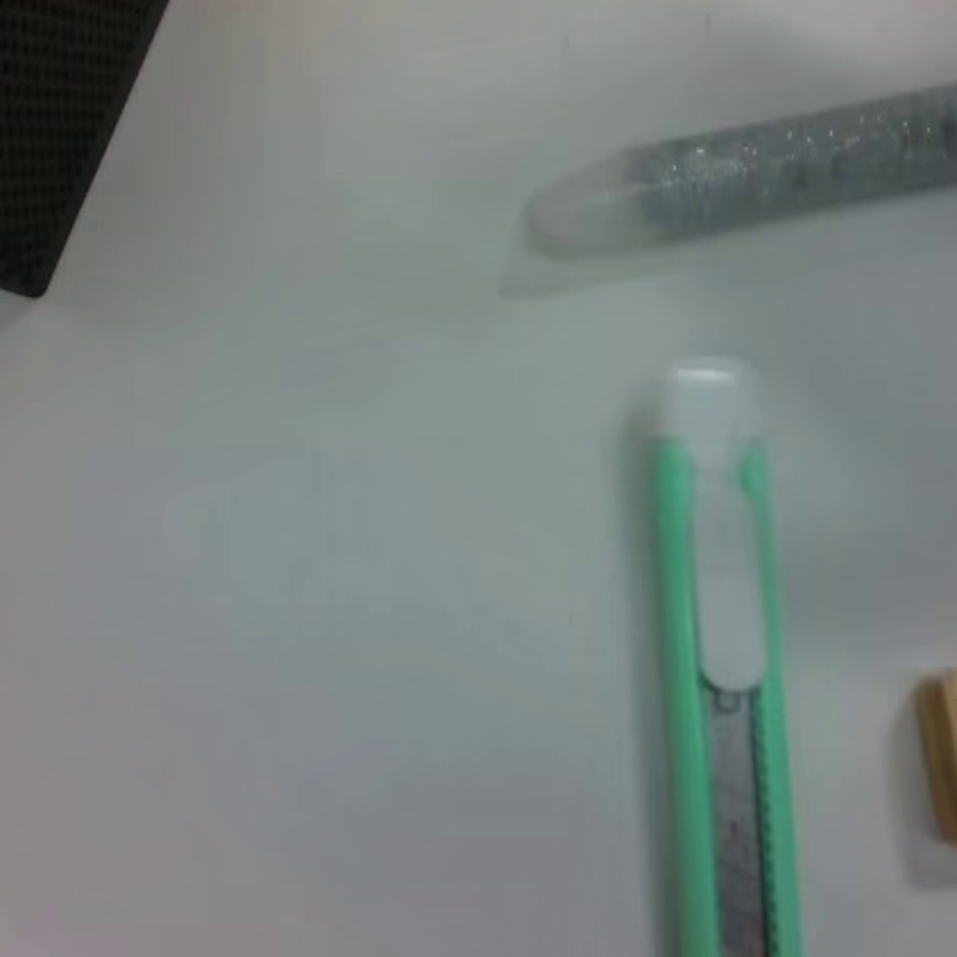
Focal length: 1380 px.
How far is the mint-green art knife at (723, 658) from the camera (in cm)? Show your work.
True span ≈ 1.7 cm
Edge pixels: (666, 661), (779, 656)
Apparent span = √((779 - 666)² + (661 - 656)²) = 113 px
Depth = focal length × true span / apparent span = 1380 × 1.7 / 113 = 20.8 cm
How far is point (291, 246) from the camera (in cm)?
21.7
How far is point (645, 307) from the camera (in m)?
0.214
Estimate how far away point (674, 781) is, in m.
0.192
